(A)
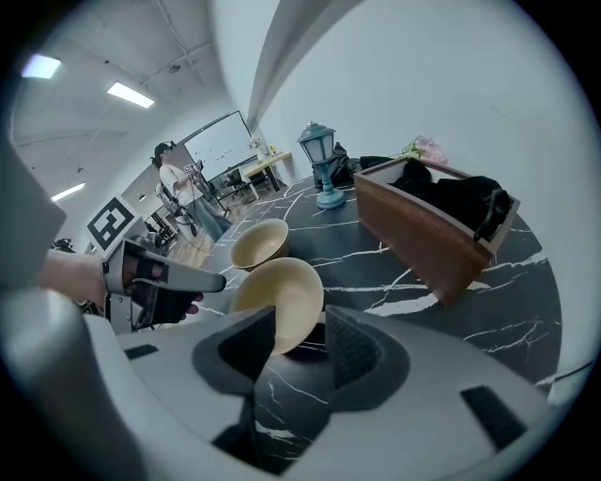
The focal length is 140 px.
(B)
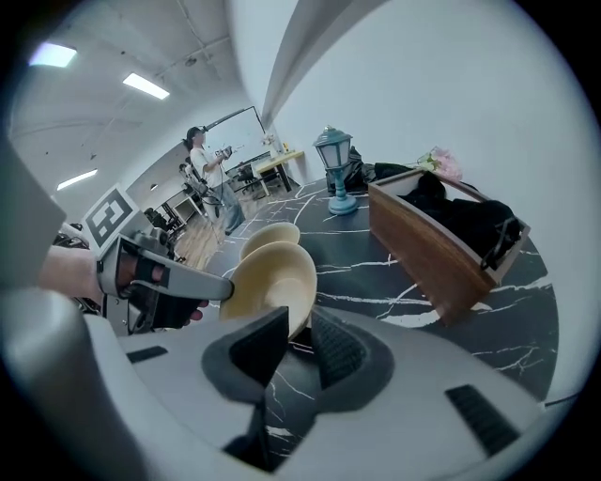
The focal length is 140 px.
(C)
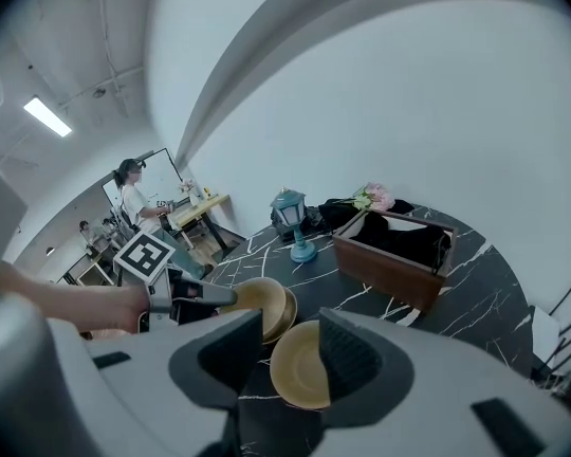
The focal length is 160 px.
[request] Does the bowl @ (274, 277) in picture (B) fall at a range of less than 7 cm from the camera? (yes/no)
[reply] no
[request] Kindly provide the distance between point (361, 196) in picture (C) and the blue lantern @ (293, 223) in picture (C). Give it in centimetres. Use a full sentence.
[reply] The segment joining point (361, 196) in picture (C) and the blue lantern @ (293, 223) in picture (C) has a length of 24.7 cm.
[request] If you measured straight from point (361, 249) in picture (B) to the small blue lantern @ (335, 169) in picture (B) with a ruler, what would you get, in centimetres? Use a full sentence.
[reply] The small blue lantern @ (335, 169) in picture (B) lies at a distance from point (361, 249) in picture (B) of about 17.2 cm.
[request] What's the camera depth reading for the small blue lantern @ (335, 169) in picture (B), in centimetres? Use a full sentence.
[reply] The z-distance from the camera to the small blue lantern @ (335, 169) in picture (B) is 27.3 cm.
